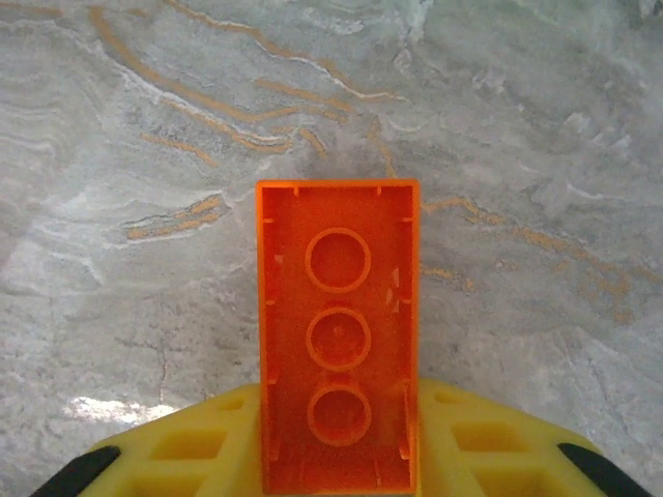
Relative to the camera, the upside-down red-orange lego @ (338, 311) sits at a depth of 0.080 metres.
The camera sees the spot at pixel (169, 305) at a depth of 0.093 metres.
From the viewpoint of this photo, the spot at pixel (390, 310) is 0.083 metres away.
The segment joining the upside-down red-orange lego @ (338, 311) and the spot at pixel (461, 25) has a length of 0.069 metres.
